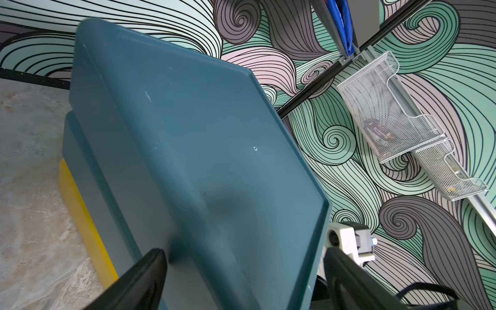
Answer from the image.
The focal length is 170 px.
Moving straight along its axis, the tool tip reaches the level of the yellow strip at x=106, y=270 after 6 cm.
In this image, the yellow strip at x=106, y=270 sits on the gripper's left.
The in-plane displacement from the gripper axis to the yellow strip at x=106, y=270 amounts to 16 cm left and 11 cm down.
